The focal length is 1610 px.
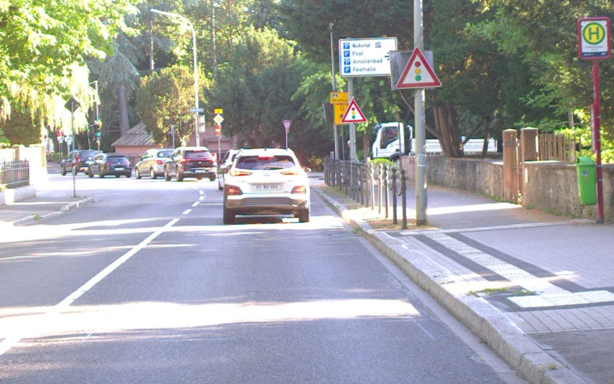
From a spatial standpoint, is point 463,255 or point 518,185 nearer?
point 463,255

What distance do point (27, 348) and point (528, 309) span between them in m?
4.30

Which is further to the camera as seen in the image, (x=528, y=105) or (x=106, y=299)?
(x=528, y=105)

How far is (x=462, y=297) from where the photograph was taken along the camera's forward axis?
51.1ft

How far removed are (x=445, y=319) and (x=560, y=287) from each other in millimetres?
1287

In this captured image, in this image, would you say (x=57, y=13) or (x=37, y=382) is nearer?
(x=37, y=382)

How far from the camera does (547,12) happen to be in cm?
3134

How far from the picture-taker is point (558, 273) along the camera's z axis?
57.1 ft

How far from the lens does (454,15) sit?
5577cm

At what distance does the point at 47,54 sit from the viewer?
4920 cm

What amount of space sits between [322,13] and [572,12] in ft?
88.1

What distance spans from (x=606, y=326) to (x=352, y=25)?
4863cm

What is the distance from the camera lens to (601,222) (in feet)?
85.9

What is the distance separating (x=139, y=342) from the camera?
13271 mm

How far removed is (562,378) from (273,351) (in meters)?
2.95

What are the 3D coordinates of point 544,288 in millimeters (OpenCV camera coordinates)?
(2344, 944, 15903)

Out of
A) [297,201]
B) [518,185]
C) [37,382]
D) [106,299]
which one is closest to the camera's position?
[37,382]

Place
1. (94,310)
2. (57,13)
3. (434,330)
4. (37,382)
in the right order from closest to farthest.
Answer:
(37,382) → (434,330) → (94,310) → (57,13)

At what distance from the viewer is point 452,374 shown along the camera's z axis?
445 inches

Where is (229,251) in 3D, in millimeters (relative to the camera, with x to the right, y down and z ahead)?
(-1203, 916, 24859)

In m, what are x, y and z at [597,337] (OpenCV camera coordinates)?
(2.18, 1.09, 12.11)

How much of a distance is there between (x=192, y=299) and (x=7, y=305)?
2.02 metres

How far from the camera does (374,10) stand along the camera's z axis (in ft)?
184
